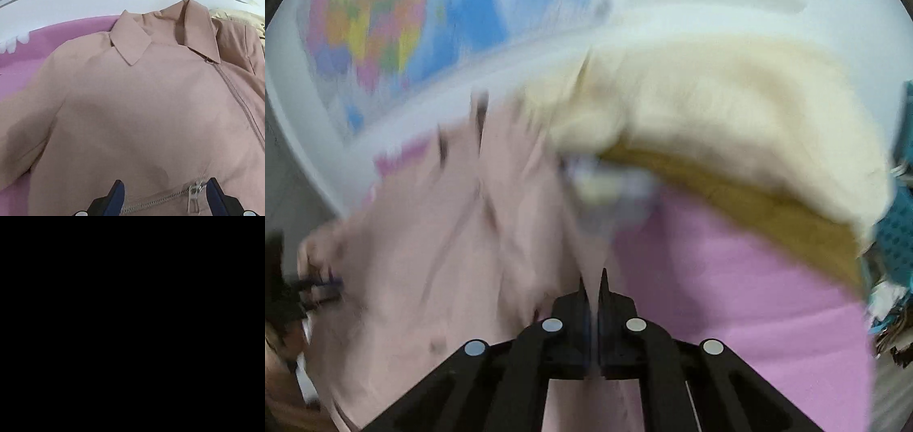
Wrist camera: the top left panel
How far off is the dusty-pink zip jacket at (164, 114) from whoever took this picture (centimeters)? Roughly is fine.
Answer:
about 20 cm
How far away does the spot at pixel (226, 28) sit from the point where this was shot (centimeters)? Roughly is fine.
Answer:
about 27 cm
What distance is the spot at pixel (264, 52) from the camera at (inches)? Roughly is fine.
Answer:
about 11 in
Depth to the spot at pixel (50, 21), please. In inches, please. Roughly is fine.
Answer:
about 13 in
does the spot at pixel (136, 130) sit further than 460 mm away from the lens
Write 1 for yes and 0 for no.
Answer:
0
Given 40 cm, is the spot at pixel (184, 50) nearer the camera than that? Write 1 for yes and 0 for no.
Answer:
1
